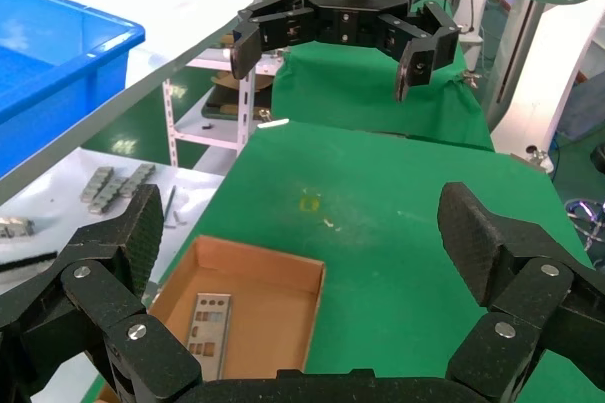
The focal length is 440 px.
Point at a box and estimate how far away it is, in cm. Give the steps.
Location: (309, 314)
Edge pixels: (225, 352), (248, 245)
Size in the image = √((248 − 225)² + (352 − 245)²) = 109 px
Actual size ≈ 13.7 cm
Depth = focal length × actual size ÷ size in the image = 440 × 13.7 ÷ 109 = 55.3 cm
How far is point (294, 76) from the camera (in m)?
1.408
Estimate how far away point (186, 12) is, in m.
0.672
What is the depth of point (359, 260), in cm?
63.8
